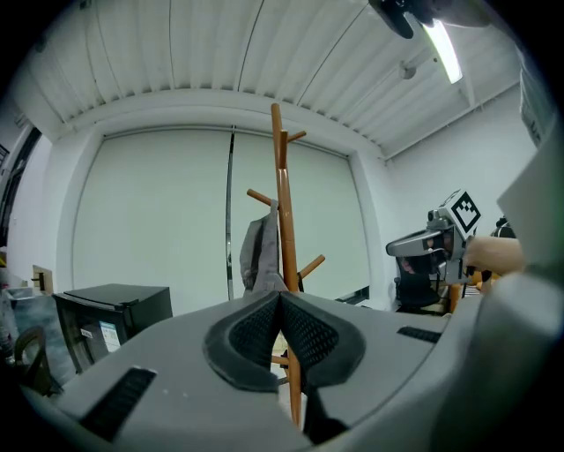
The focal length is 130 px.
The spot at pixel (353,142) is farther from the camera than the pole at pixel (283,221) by 1.42m.
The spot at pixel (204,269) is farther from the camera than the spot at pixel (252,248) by 0.68m.
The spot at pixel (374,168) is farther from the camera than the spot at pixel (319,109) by 0.42m.
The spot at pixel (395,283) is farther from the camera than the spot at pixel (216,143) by 0.27m.
